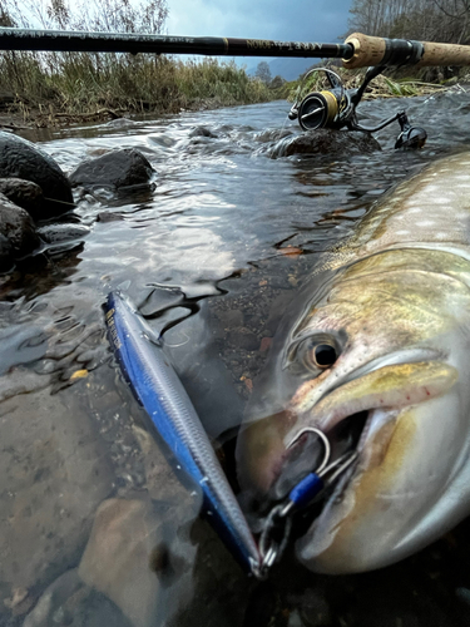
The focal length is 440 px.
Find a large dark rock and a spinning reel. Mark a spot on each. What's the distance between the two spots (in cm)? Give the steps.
Large dark rock: pixel (326, 143), depth: about 46.3 cm
Spinning reel: pixel (345, 109), depth: about 48.4 cm
Gap across the image: about 5.1 cm
Depth gap = 48.4 - 46.3 = 2.1 cm
Distance = sqrt(gap across the image^2 + depth gap^2) = sqrt(5.1^2 + 2.1^2) = 5.5 cm
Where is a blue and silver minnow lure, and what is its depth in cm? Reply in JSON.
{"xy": [177, 425], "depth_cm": 10.1}
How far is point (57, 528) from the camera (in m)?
0.099
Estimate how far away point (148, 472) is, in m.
0.108
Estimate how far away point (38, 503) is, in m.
0.104
